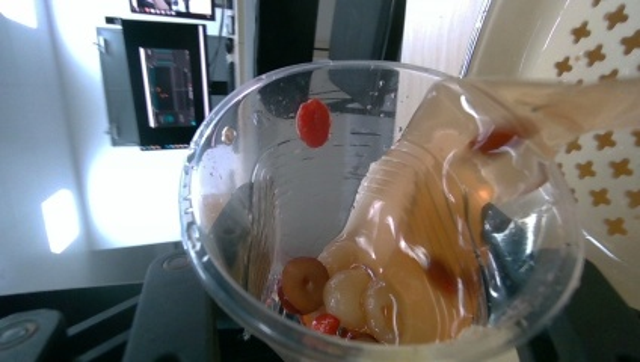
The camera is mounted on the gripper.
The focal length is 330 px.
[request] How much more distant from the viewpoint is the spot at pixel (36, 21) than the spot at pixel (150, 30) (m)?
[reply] 1.11
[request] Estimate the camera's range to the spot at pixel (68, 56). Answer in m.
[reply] 2.83
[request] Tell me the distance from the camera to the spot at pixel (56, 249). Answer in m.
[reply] 3.18
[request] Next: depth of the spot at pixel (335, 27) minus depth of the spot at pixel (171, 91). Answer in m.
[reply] -0.49
